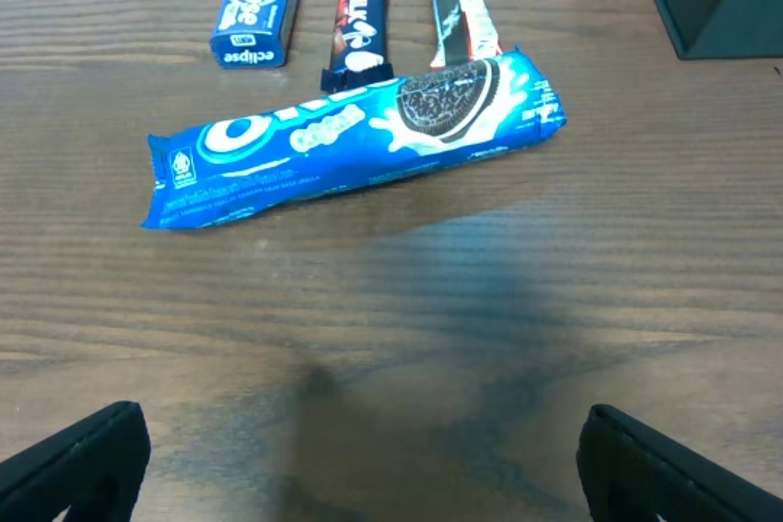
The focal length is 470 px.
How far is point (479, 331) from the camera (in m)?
0.19
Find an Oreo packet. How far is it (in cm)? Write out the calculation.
Location: (402, 128)
Edge pixels: (156, 186), (554, 93)
Span in the image = sqrt((554 - 156)^2 + (186 - 93)^2) = 409 px
Actual span ≈ 17.0 cm
Distance from the camera = focal length * actual span / span in the image = 470 * 17.0 / 409 = 19.5 cm
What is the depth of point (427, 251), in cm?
20.7
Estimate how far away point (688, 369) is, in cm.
17.5
